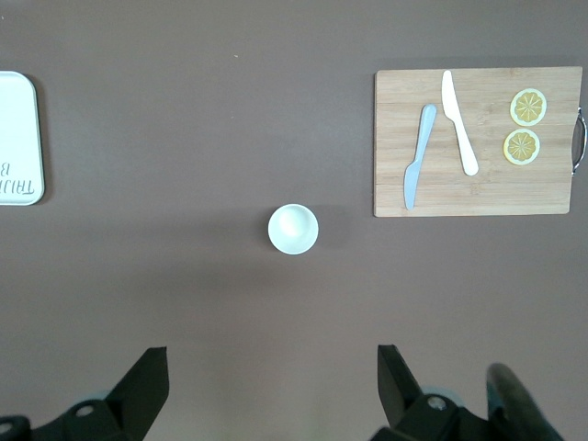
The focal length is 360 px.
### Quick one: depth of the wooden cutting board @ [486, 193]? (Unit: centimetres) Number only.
60.4

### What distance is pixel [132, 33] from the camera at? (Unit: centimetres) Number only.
57.9

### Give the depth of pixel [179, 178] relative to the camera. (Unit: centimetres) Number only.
61.2

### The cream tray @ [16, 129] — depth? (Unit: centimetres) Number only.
59.5

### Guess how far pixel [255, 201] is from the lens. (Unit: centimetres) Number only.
61.8

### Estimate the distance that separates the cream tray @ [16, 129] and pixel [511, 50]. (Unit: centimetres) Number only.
83.7

